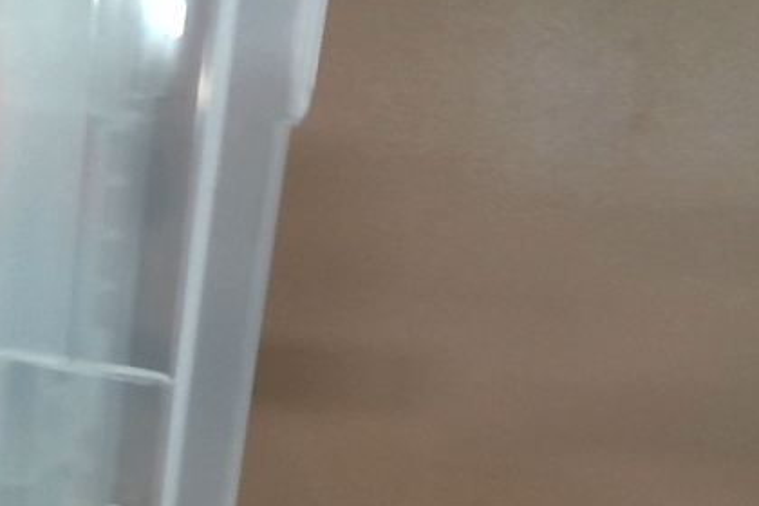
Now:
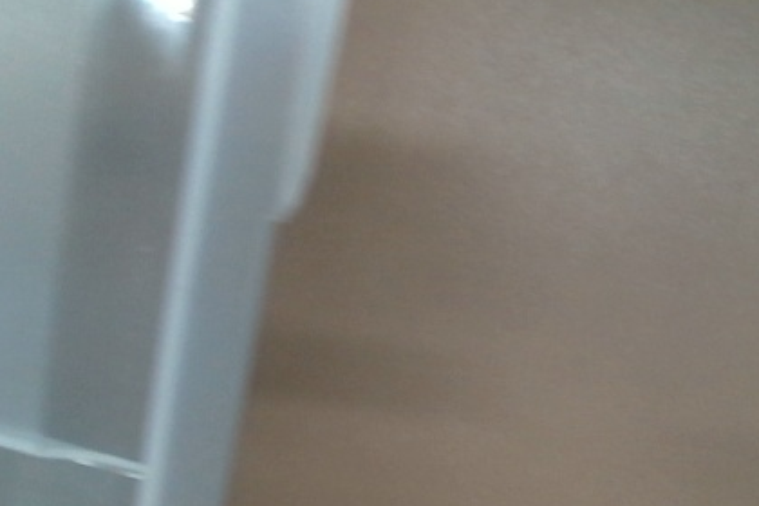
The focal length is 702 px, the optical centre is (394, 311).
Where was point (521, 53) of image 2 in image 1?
out of view
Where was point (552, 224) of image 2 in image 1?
out of view
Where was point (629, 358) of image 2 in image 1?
out of view
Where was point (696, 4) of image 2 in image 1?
out of view
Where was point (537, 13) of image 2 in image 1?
out of view
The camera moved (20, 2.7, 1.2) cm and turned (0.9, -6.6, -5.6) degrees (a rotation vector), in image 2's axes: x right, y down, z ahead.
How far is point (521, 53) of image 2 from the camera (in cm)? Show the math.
Match in image 1: out of view, so can't triangulate
Estimated depth ≈ 26.3 cm
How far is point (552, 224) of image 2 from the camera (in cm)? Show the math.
Match in image 1: out of view, so can't triangulate
Estimated depth ≈ 27.8 cm
